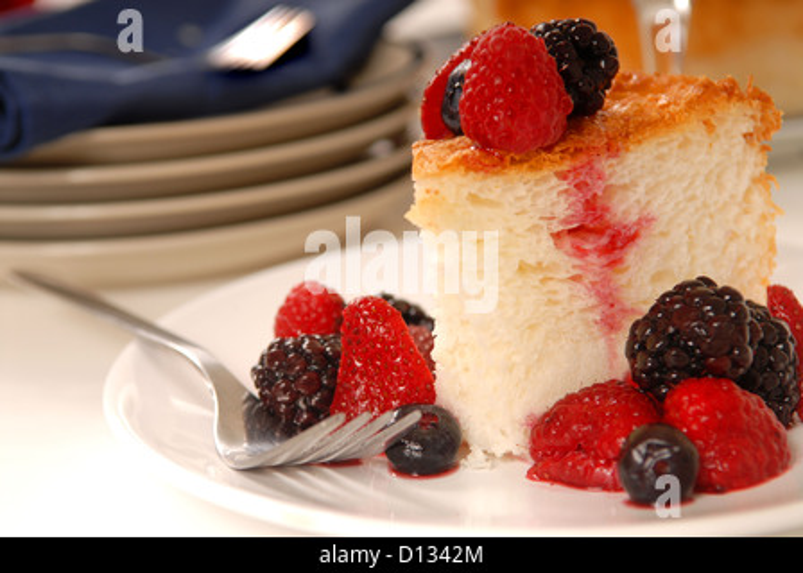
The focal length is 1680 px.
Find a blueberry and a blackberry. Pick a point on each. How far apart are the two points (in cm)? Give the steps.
Blueberry: at (656, 462), depth ≈ 28.1 cm
Blackberry: at (692, 337), depth ≈ 29.6 cm
Gap across the image ≈ 2.2 cm
Depth gap = 29.6 - 28.1 = 1.5 cm
Distance = √(gap across the image² + depth gap²) = √(2.2² + 1.5²) = 2.7 cm
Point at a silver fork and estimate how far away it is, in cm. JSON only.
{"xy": [239, 403], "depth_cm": 32.5}
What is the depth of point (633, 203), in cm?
31.8
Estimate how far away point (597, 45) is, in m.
0.312
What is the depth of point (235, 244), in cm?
41.9
